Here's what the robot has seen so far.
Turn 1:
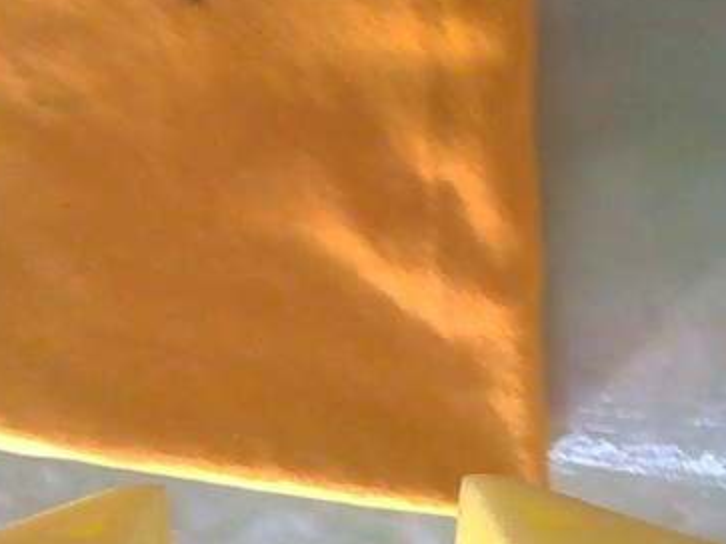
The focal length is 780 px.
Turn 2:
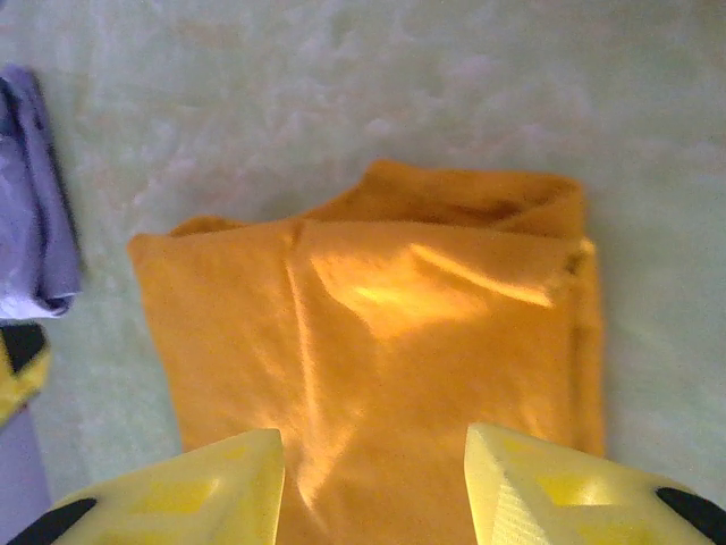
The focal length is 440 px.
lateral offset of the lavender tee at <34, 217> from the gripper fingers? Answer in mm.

Seen from the wrist camera, the lavender tee at <34, 217> is offset from the fingertips by 265 mm to the left.

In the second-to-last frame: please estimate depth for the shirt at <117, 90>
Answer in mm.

The depth of the shirt at <117, 90> is 152 mm.

